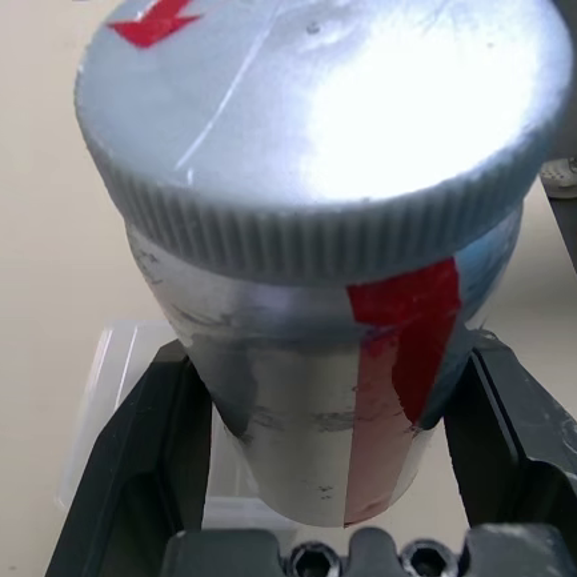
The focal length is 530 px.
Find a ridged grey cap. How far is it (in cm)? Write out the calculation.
Pixel: (287, 140)
Edge pixels: (85, 141), (548, 141)
Apparent span = 548 − 85 = 463 px
Actual span ≈ 5.3 cm
Distance = focal length × actual span ÷ apparent span = 530 × 5.3 ÷ 463 = 6.1 cm
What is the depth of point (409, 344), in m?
0.07
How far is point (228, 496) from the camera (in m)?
0.25
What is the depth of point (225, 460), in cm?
25.8
